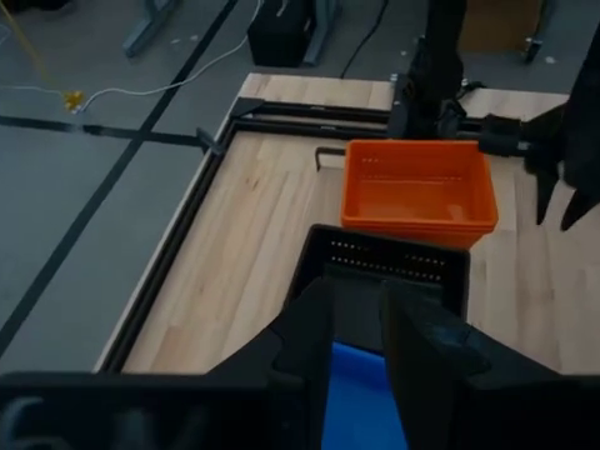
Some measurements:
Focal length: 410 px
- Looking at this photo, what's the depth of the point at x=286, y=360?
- 0.2 ft
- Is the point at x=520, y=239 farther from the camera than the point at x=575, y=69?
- Nope
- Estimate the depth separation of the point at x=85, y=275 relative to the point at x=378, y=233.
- 4.3 ft
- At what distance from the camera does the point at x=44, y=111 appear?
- 8.1 ft
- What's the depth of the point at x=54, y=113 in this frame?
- 8.1 ft
